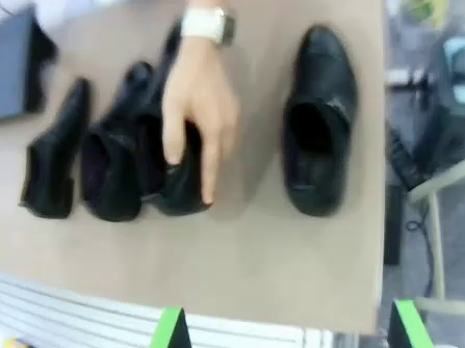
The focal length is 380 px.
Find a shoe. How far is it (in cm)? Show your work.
Location: (320, 109)
Edges: (284, 115), (352, 126)
Size in pixels = sqrt((352 - 284)^2 + (126 - 115)^2) = 69 px
Real size ≈ 8.1 cm
Distance = focal length * real size / size in pixels = 380 * 8.1 / 69 = 44.6 cm
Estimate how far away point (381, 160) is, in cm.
48.0
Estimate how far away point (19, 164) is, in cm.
68.7
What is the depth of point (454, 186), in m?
1.284
